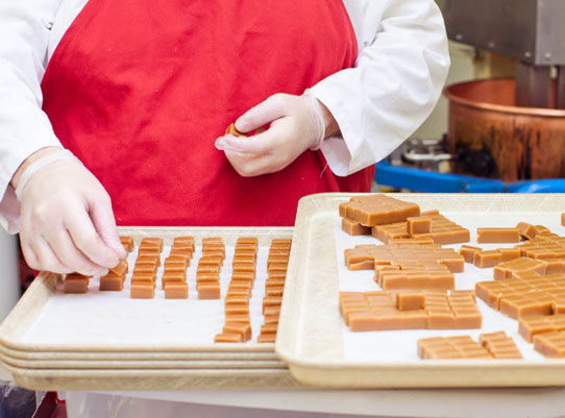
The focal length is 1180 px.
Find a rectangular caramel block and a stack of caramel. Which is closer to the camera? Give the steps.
Rectangular caramel block: at (377, 210), depth ≈ 157.4 cm
Stack of caramel: at (240, 292), depth ≈ 139.3 cm
Depths: 139.3 < 157.4
Closer to the camera: stack of caramel
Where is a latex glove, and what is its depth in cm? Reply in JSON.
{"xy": [68, 221], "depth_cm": 136.7}
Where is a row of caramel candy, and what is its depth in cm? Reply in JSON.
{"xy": [410, 311], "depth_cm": 129.0}
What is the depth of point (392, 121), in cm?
175.3
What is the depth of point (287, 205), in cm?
171.3
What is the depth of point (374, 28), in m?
1.786
